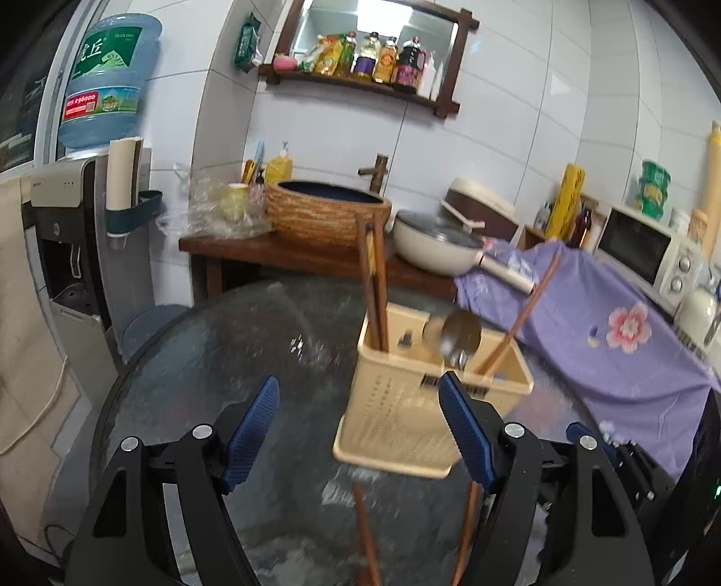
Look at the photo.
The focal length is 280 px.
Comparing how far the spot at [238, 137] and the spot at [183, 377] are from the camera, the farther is the spot at [238, 137].
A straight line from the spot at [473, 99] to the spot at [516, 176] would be 0.39 m long.
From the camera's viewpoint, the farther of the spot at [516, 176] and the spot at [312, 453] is the spot at [516, 176].
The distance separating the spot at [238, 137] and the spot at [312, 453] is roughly 1.03 m.
